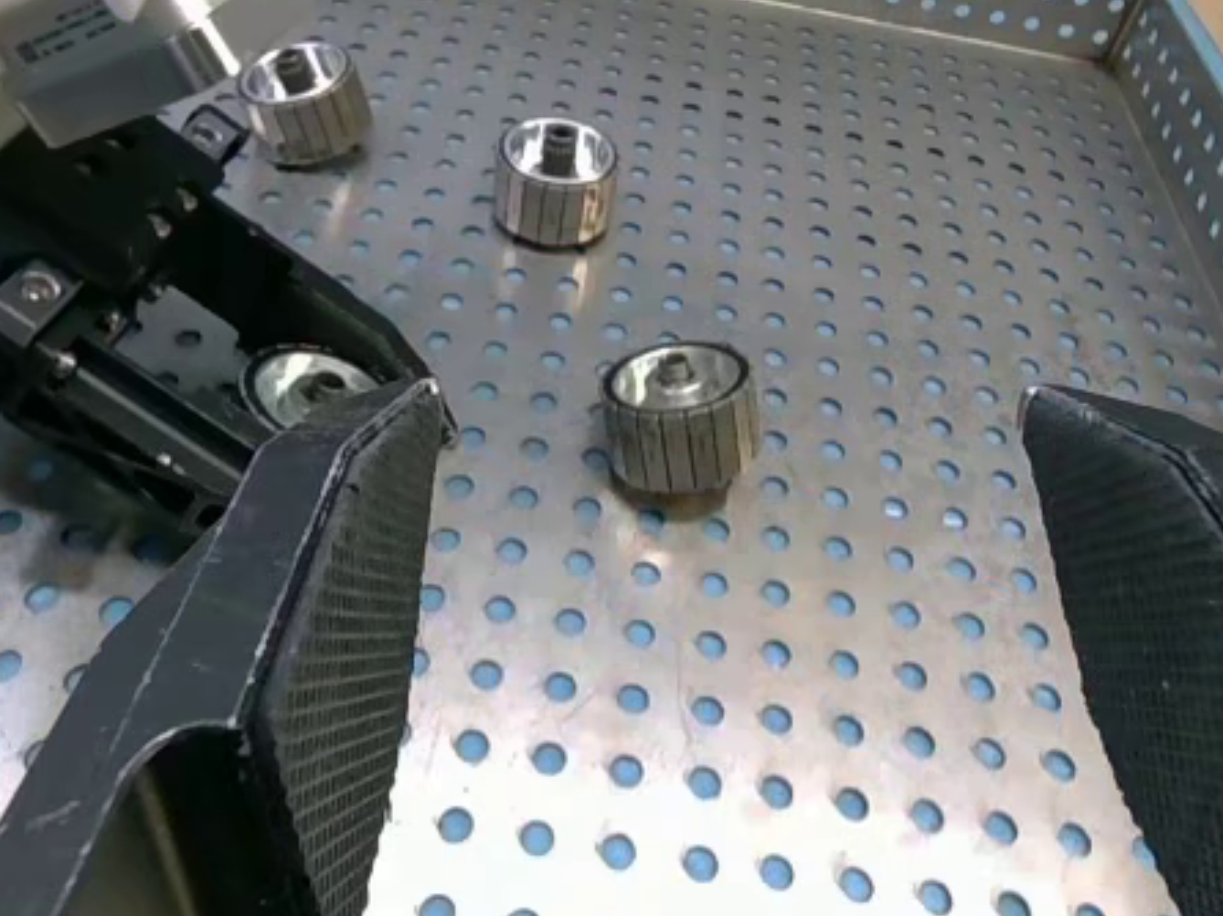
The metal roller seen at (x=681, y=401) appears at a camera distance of 25.1 centimeters.
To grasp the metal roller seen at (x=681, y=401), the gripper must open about 3.6 centimeters.
